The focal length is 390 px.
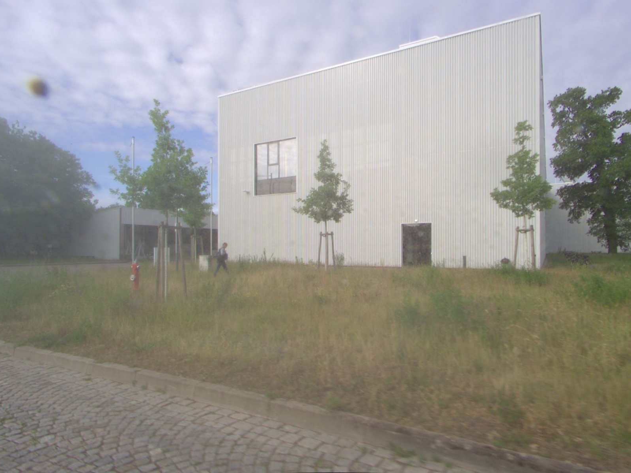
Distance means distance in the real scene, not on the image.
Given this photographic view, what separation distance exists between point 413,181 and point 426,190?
1.01 metres

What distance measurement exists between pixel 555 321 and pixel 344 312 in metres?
4.03

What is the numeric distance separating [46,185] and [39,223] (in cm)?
446

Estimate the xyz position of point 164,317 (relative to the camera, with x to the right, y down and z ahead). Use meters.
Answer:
(-2.98, 1.54, 7.78)

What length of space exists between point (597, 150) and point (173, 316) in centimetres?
5723

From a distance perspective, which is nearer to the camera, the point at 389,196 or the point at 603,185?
the point at 389,196

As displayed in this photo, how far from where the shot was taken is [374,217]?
2700cm

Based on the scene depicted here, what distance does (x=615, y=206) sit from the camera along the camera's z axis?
1976 inches

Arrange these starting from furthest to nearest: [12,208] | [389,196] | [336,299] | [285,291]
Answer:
[12,208] → [389,196] → [285,291] → [336,299]

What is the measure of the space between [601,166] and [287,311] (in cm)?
5996

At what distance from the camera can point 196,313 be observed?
759cm

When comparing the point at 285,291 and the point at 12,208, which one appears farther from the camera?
the point at 12,208

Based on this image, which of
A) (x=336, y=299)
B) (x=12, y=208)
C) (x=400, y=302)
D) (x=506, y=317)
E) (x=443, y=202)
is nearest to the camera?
(x=506, y=317)

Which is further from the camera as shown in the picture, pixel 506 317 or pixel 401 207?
pixel 401 207

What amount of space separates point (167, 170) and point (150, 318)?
423 centimetres

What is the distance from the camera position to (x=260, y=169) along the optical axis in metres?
33.6

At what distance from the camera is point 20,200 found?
39376 mm

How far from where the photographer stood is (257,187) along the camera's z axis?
109 ft

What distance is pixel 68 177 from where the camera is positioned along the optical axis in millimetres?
40727

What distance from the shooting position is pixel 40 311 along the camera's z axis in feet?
29.7

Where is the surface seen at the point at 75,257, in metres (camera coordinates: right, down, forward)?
(-24.22, 2.02, 40.19)

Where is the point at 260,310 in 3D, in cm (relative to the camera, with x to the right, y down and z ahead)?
(-118, 156, 846)

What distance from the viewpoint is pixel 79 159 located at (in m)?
50.7
